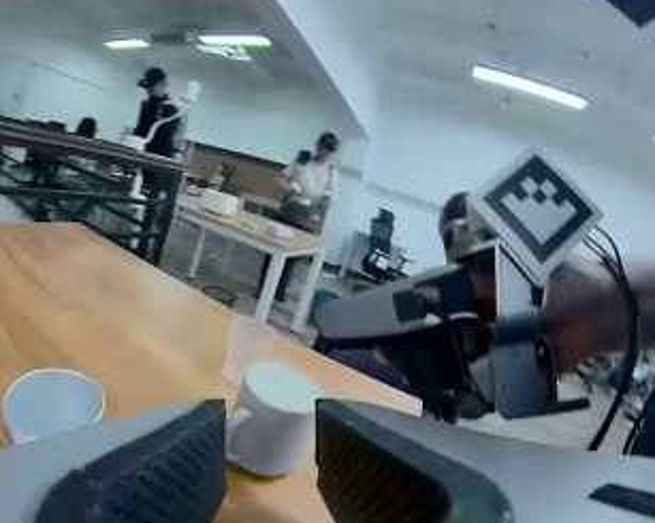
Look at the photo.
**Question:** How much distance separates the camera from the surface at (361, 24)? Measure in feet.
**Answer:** 9.6

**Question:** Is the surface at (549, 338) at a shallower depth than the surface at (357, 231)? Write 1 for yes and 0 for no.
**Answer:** 1

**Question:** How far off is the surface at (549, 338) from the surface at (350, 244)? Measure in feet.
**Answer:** 14.9

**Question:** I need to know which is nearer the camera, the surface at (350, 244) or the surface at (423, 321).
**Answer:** surface at (423, 321)

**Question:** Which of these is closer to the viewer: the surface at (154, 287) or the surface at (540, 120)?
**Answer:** surface at (154, 287)

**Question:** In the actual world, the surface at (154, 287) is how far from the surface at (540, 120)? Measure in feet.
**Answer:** 16.6

